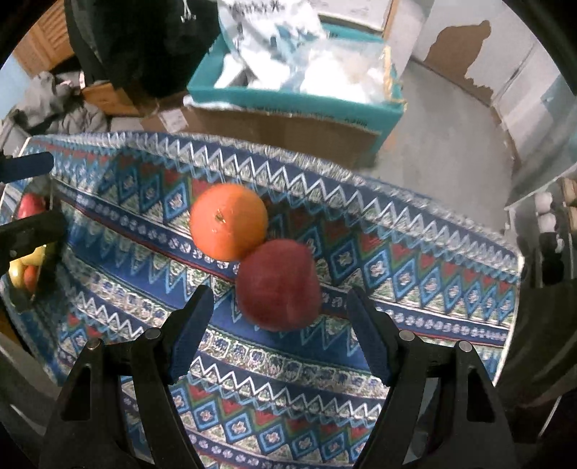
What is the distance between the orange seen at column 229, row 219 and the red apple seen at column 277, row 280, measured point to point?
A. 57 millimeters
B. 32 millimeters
A.
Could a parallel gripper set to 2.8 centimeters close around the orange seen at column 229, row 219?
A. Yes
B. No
B.
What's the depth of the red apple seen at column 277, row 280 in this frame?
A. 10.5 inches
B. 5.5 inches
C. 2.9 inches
B.
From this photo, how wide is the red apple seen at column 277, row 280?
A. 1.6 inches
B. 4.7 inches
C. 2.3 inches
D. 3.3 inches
C.
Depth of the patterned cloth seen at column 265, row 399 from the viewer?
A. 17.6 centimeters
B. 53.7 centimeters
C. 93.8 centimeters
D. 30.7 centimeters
A.
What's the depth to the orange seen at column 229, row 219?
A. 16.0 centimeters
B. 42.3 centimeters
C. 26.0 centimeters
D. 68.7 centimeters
A.
